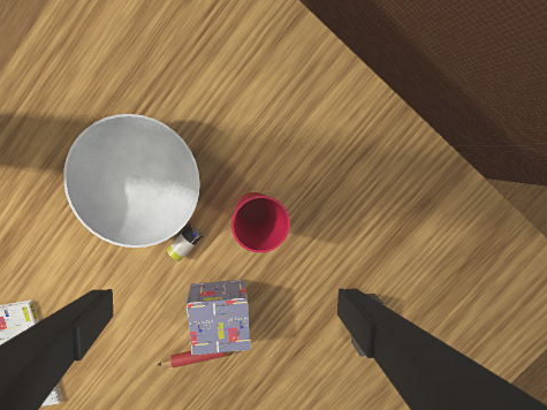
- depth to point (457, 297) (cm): 53.9
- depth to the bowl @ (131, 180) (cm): 42.0
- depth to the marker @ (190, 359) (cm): 46.9
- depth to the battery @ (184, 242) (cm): 42.6
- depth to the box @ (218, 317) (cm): 41.6
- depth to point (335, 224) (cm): 48.4
